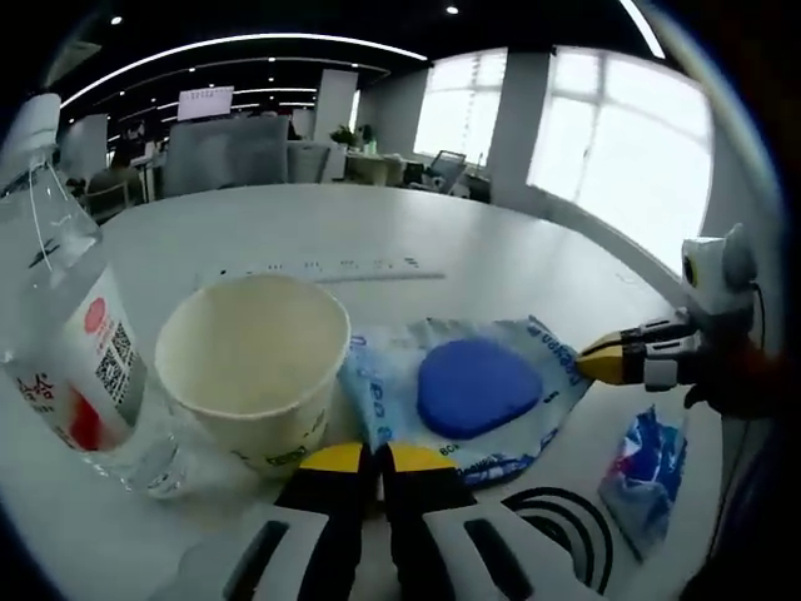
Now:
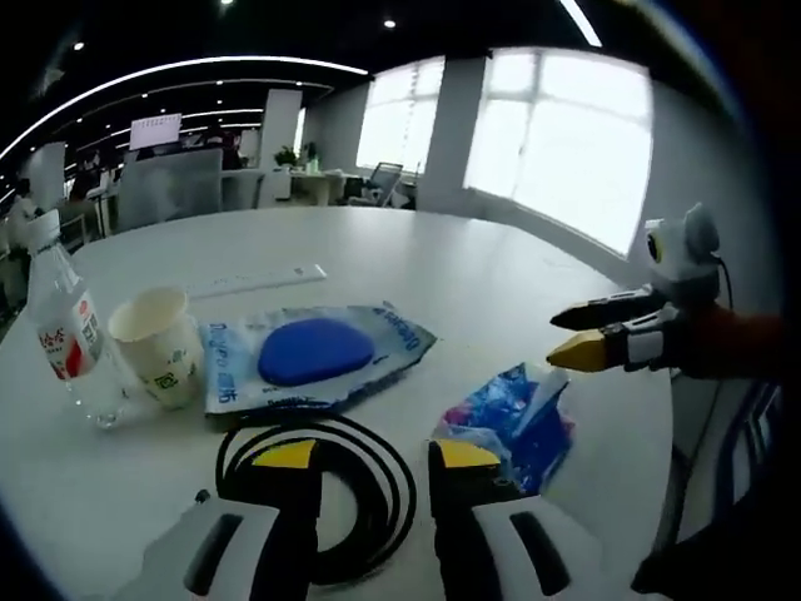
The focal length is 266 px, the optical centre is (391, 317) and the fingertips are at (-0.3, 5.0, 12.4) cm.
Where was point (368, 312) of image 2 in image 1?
[522, 332]
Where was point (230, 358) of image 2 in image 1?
[386, 399]
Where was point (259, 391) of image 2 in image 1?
[436, 452]
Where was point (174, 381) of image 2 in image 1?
[302, 453]
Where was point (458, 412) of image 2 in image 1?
[628, 463]
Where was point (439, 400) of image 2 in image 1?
[595, 443]
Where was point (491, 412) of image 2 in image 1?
[646, 461]
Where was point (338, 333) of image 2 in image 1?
[501, 361]
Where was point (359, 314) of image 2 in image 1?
[513, 334]
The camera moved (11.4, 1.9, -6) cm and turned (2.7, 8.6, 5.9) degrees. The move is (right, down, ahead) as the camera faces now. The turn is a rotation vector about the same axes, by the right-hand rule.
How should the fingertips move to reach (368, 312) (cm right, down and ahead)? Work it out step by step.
Match in image 1: (522, 332)
Lens distortion: too large to triangulate
Estimated depth ~ 30.0 cm
Right of the camera = (x - centre x) * depth / focal length = (368 - 391) * 30.0 / 266 = -2.6 cm
Down from the camera = (y - centre y) * depth / focal length = (312 - 317) * 30.0 / 266 = -0.6 cm
From the fingertips = (right, down, depth) - fingertips = (-2.6, -0.6, 30.0) - (-0.3, 5.0, 12.4) = (-2.3, -5.6, 17.6) cm
Would the fingertips close on that exact spot? no
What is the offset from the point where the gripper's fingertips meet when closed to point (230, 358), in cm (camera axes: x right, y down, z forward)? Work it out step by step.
Match in image 1: (386, 399)
Lens distortion: too large to triangulate
Estimated depth ~ 19.9 cm
Right of the camera ~ -14.0 cm
Down from the camera ~ 3.6 cm
From the fingertips = (right, down, depth) - fingertips = (-14.0, 3.6, 19.9) - (-0.3, 5.0, 12.4) = (-13.7, -1.4, 7.5) cm
Would the fingertips close on that exact spot? no
